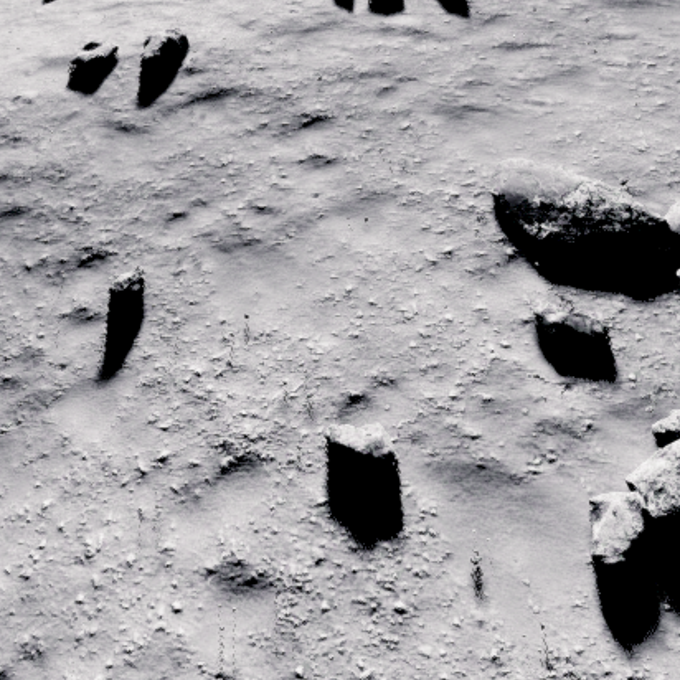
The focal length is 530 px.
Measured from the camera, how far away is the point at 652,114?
8070mm

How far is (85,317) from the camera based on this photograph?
6.88 metres

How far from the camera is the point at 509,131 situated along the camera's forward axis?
8094 millimetres

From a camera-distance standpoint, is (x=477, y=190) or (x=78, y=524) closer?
(x=78, y=524)

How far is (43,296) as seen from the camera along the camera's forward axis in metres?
7.18

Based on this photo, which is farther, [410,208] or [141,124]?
[141,124]

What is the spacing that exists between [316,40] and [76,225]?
19.5 feet

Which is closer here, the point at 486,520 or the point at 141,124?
the point at 486,520

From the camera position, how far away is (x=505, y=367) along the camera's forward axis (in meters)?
5.89

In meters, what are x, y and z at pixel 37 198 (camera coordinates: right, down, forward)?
(-5.12, -2.38, 8.26)

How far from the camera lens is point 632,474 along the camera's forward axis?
5.20 metres

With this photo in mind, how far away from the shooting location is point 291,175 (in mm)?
7890

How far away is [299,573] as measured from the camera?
4.92 metres

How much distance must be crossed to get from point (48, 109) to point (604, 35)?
10.3 metres

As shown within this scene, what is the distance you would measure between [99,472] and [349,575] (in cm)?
285

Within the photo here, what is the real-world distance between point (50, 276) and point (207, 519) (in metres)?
4.56

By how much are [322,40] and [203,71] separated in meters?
2.41

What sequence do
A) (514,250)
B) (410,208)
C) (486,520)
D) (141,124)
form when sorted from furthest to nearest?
(141,124)
(410,208)
(514,250)
(486,520)

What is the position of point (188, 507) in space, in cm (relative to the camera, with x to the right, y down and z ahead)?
(-154, 168, 528)

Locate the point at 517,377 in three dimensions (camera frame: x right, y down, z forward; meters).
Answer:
(1.81, 0.37, 5.82)

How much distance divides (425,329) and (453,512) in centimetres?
202

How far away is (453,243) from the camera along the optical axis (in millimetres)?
6908

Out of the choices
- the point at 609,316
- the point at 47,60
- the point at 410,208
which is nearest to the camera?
the point at 609,316
